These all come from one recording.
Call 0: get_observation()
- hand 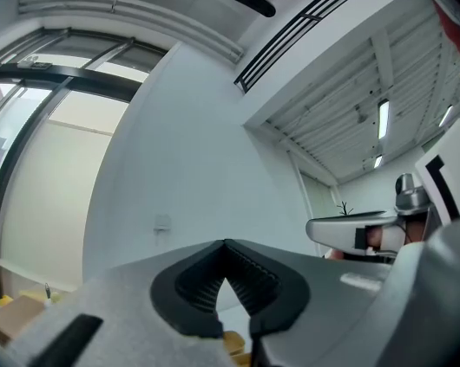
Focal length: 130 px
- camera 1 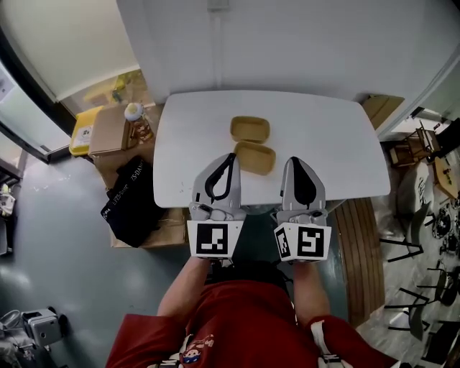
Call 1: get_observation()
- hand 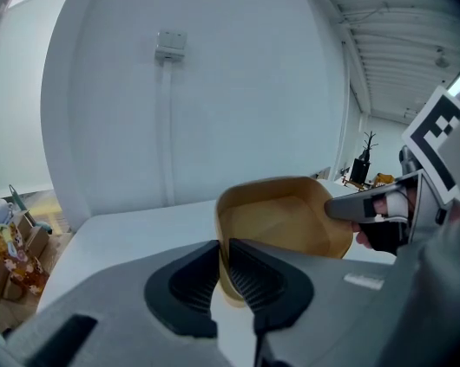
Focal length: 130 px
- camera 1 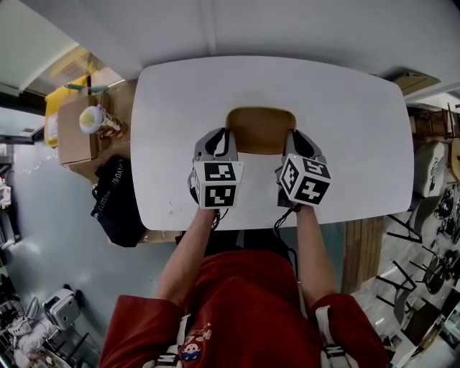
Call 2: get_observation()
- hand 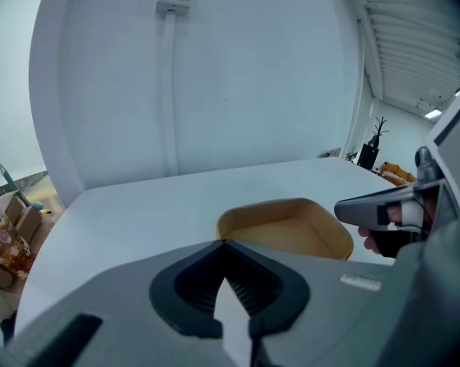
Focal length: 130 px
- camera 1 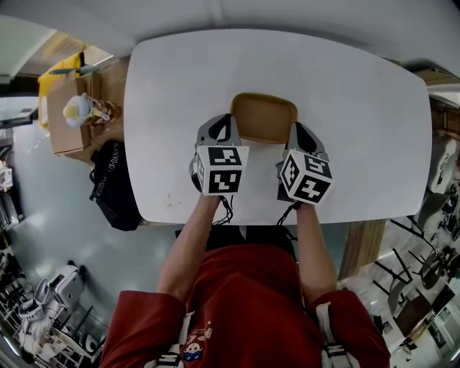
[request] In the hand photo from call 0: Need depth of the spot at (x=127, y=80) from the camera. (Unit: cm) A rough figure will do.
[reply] ~88cm.
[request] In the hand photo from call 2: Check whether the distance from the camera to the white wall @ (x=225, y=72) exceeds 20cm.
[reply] Yes.
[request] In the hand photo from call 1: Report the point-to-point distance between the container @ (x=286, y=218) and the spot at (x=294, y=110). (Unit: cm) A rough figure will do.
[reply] ~68cm.
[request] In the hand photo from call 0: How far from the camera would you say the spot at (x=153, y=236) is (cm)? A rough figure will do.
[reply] ~55cm.
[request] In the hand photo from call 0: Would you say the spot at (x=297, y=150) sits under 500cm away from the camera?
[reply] Yes.
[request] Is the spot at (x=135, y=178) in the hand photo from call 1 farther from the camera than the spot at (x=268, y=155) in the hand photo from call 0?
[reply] No.
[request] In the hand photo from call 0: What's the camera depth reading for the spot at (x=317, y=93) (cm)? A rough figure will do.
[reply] ~135cm.
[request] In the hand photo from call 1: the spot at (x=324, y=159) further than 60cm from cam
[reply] Yes.
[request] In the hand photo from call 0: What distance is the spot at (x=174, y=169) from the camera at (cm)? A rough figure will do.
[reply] ~75cm.
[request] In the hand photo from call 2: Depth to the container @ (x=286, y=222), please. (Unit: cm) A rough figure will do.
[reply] ~22cm.
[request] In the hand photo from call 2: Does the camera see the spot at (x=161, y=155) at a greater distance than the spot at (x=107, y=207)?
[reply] Yes.
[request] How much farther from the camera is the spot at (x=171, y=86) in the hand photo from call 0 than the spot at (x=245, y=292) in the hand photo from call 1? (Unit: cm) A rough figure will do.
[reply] 89cm.
